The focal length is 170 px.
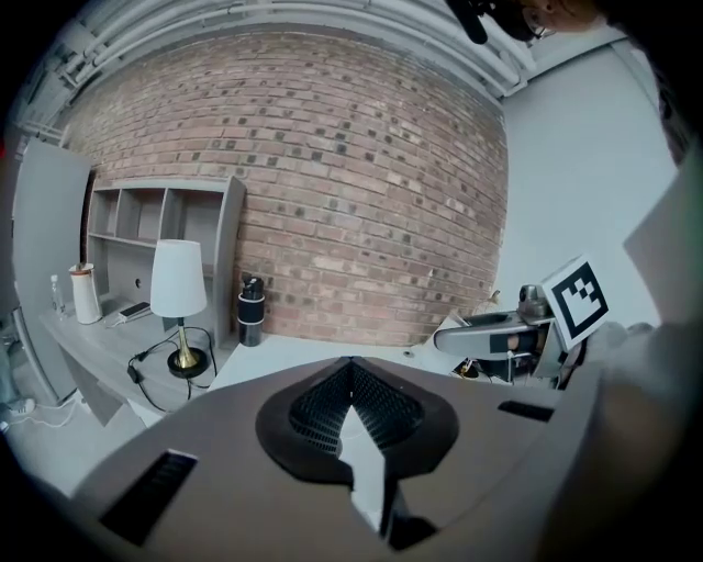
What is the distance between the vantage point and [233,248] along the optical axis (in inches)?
21.16

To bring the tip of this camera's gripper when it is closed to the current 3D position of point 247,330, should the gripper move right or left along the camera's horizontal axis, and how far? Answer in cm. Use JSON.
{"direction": "left", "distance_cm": 36.3}

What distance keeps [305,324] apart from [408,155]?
2.818ft

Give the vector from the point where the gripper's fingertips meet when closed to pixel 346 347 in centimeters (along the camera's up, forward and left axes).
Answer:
(-24.5, 59.2, 2.2)

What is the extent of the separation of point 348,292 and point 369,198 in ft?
1.284

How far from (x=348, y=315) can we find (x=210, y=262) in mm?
605

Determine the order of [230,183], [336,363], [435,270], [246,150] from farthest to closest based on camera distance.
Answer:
[435,270] > [246,150] > [230,183] > [336,363]

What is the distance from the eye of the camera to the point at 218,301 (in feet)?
1.549

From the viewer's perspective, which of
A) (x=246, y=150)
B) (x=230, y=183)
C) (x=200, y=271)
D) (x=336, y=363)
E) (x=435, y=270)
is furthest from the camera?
(x=435, y=270)

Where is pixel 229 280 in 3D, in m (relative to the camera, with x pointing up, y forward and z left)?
(-0.002, 0.543, 0.452)

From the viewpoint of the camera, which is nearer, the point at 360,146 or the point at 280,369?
the point at 280,369

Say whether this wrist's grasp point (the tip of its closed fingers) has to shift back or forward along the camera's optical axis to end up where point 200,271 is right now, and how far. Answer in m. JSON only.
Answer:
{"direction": "forward", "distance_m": 0.239}

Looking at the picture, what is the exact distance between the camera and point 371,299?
2.315ft

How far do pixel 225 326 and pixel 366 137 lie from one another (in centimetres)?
94.4

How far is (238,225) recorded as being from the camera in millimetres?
545

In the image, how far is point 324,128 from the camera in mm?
523

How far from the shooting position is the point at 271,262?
1.966 feet

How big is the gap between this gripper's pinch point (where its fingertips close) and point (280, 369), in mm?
496

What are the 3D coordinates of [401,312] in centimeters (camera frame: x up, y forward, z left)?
(-15.2, 74.9, -24.1)

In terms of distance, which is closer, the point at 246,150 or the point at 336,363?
the point at 336,363

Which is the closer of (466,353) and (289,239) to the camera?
(466,353)

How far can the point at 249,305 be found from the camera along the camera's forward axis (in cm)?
49.5

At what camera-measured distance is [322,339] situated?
0.704 meters

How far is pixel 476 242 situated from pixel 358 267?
0.671 meters

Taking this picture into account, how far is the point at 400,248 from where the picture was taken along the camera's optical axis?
2.242 feet

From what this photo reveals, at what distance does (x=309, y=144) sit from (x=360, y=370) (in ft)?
2.442

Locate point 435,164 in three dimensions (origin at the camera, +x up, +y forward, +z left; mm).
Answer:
(544, 635, -401)
